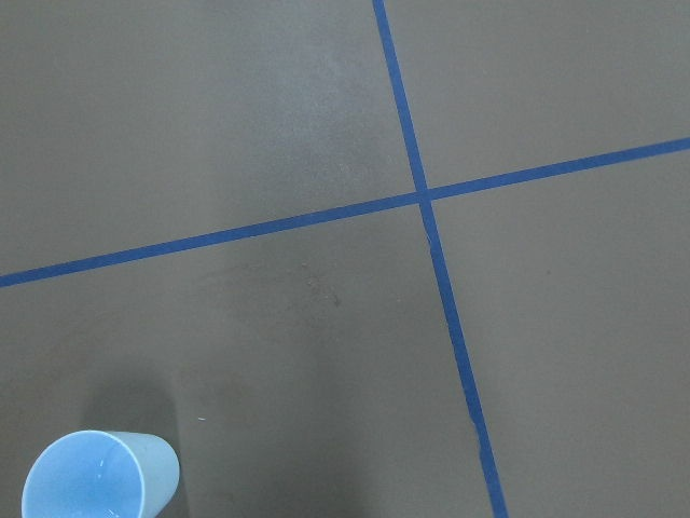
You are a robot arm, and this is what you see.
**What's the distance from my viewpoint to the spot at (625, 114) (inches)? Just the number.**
17

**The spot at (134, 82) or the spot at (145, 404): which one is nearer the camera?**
spot at (145, 404)

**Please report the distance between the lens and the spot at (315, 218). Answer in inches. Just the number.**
17

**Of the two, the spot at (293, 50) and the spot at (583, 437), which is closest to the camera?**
spot at (583, 437)

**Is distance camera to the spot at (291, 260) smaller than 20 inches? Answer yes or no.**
Yes

